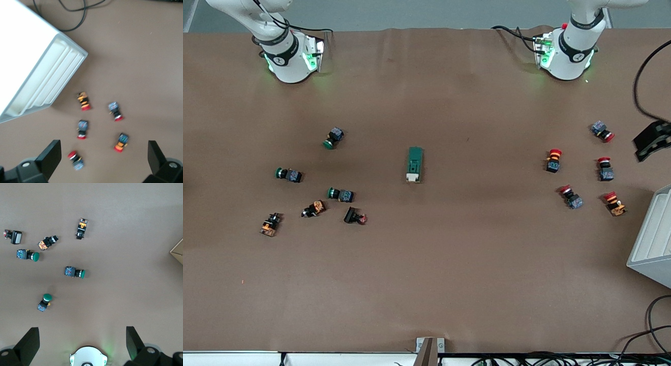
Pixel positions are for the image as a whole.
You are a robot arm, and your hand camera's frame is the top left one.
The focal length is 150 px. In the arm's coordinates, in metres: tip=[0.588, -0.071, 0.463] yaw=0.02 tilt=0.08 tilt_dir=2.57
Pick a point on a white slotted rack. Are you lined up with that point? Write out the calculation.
White slotted rack: pixel (32, 64)
Spot straight below the gripper: (118, 103)
Error right in the picture ~ -0.196 m
Error up in the picture ~ 0.126 m
Picture right, in the arm's axes = (cos(yaw), sin(yaw)) = (cos(0.02), sin(0.02)) = (1.000, 0.020)
Picture up, in the arm's axes = (-sin(yaw), cos(yaw)) = (-0.020, 1.000)
Move = error right * picture right + error up * picture up = -0.196 * (1.000, 0.020) + 0.126 * (-0.020, 1.000) = (-0.199, 0.122) m
New position = tip + move = (0.588, -0.071) + (-0.199, 0.122) = (0.389, 0.051) m
Distance to move = sqrt((-0.199)**2 + 0.122**2) = 0.233 m
Lined up (within 0.02 m)? 0.233 >= 0.02, so no
